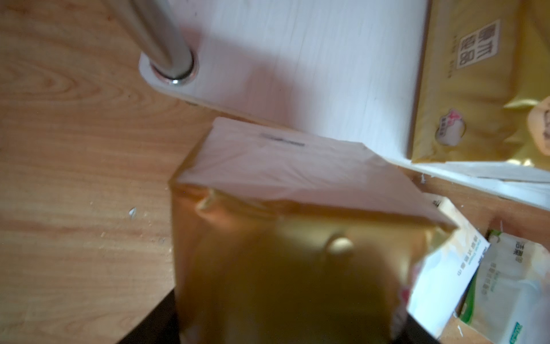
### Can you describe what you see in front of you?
A gold and white wrapped pack fills the lower middle of my view, above a surface with a wood-grain look. Behind it is a white board or base with a shiny upright post, and another gold pack lies at the upper right. Some smaller, mostly white packs with green details are at the lower right.

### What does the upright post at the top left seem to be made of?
Shiny metal

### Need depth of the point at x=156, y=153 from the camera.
approx. 0.189 metres

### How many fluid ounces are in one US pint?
16 US fluid ounces

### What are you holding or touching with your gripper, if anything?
I seem to be holding a gold and white wrapped pack.

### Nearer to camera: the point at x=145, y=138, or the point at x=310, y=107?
the point at x=310, y=107

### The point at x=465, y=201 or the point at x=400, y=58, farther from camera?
the point at x=465, y=201

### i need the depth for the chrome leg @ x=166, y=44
approx. 0.103 metres

